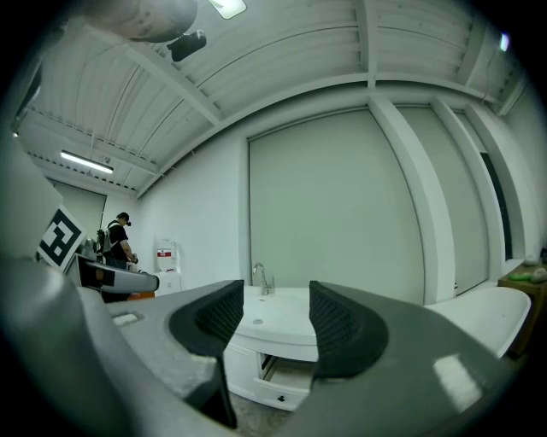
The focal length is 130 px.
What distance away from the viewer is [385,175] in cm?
89.6

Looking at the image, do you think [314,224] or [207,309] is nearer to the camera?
[207,309]

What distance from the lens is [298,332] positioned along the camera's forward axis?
40.7 centimetres

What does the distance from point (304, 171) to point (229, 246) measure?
3.310 ft

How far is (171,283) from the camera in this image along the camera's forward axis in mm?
1276

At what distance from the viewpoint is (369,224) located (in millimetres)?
893

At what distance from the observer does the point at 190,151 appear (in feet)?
6.190

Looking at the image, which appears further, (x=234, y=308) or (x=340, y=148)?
(x=340, y=148)

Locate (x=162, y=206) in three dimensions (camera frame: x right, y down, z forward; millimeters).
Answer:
(-2066, -204, 1973)

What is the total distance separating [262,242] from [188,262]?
101.3 cm

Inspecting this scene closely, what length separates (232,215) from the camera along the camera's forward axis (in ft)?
4.003

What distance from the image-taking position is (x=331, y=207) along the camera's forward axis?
1.038 m

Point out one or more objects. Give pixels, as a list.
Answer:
- cabinet [243,367]
- person [116,241]

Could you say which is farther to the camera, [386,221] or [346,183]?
[346,183]

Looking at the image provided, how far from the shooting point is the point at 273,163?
53.23 inches

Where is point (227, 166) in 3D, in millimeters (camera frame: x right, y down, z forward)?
(-532, -590, 1391)

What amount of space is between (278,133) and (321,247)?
1378 mm

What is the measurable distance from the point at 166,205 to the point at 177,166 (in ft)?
2.552
